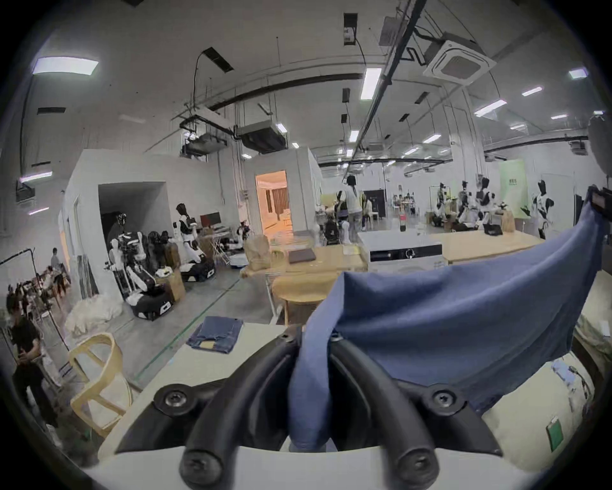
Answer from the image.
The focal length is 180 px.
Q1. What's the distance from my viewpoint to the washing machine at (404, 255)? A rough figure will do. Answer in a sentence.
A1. The washing machine at (404, 255) lies at roughly 1.13 m from the camera.

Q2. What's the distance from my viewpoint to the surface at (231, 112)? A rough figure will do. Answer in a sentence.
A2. The surface at (231, 112) lies at roughly 4.40 m from the camera.

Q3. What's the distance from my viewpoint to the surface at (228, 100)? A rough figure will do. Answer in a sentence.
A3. The surface at (228, 100) lies at roughly 2.74 m from the camera.

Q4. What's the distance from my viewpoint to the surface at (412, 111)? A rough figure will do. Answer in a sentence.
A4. The surface at (412, 111) lies at roughly 5.77 m from the camera.

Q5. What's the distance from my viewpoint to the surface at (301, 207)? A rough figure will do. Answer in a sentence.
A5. The surface at (301, 207) lies at roughly 6.02 m from the camera.

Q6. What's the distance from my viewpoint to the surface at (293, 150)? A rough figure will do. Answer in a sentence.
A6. The surface at (293, 150) lies at roughly 5.55 m from the camera.

